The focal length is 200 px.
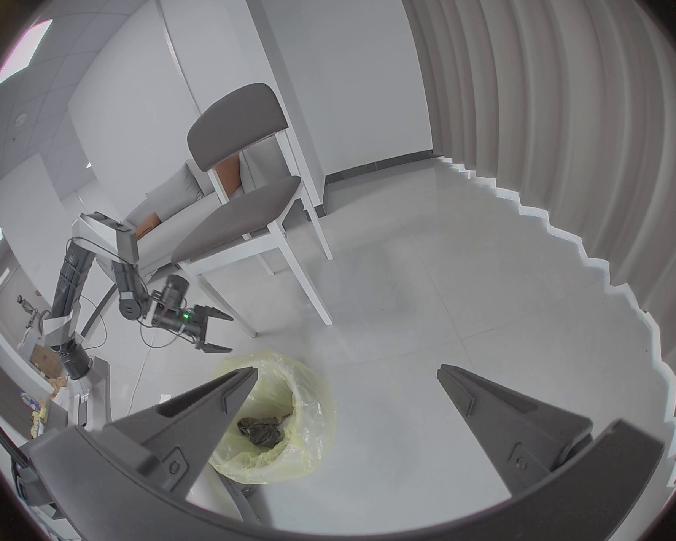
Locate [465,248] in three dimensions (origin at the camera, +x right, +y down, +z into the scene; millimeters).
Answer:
(676, -117, 928)

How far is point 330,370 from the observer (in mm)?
619

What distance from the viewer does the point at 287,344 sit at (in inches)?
28.84

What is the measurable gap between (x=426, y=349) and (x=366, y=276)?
1.447 feet

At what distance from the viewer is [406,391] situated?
0.511 metres

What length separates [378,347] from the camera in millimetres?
648

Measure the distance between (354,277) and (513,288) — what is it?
2.406ft

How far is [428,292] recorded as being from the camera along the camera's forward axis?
77.7cm

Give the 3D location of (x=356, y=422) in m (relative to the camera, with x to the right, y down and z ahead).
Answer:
(0.050, 0.432, 0.476)

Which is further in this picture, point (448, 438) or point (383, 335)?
point (383, 335)

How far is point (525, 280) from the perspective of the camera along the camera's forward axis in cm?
67.4

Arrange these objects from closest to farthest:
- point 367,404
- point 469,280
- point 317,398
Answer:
point 317,398 → point 367,404 → point 469,280

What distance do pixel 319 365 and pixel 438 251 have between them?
79.4cm

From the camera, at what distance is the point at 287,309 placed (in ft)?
2.888

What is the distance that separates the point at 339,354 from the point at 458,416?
0.428m

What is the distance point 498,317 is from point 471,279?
0.217 metres

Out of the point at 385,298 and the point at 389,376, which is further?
the point at 385,298

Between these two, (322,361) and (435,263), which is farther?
(435,263)

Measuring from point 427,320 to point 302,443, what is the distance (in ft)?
1.882

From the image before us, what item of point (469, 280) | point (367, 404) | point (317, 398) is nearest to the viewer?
point (317, 398)

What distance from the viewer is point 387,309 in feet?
2.490

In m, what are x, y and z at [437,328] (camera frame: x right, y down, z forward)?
(0.357, 0.208, 0.644)

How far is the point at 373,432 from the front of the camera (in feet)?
1.456
